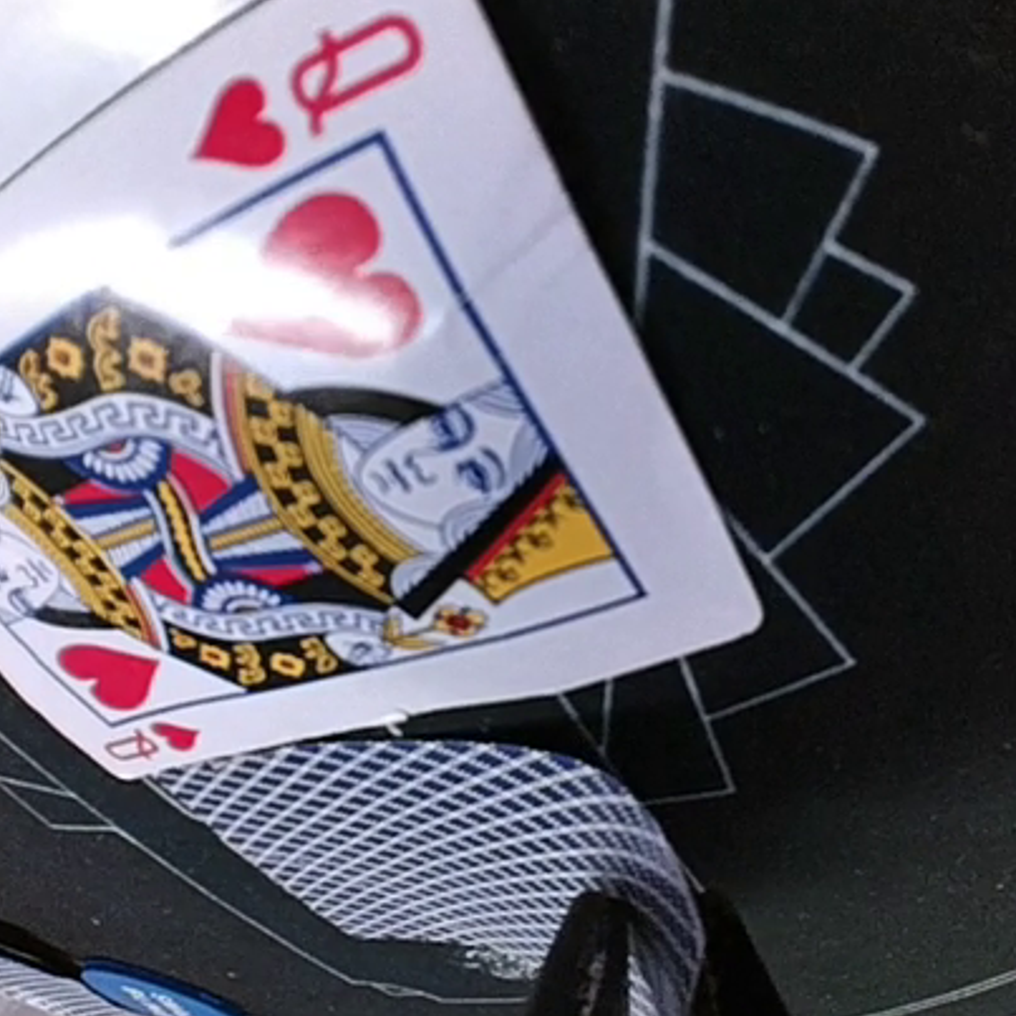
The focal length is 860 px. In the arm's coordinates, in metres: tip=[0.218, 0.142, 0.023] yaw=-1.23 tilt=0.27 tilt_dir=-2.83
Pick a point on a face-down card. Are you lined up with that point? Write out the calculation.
Face-down card: at (427, 840)
Going straight down, the gripper lands at: (650, 926)
Gap right in the picture ≈ -0.028 m
Gap up in the picture ≈ 0.001 m
Picture right, in the arm's axes = (cos(yaw), sin(yaw)) = (cos(-1.23), sin(-1.23)) = (0.334, -0.942)
Picture up, in the arm's axes = (-sin(yaw), cos(yaw)) = (0.942, 0.334)
Move = gap right * picture right + gap up * picture up = -0.028 * (0.334, -0.942) + 0.001 * (0.942, 0.334) = (-0.008, 0.027) m
New position = tip + move = (0.218, 0.142) + (-0.008, 0.027) = (0.210, 0.169) m
Length of the move = sqrt((-0.008)^2 + 0.027^2) = 0.028 m
Lined up (within 0.02 m)? 0.028 >= 0.02, so no
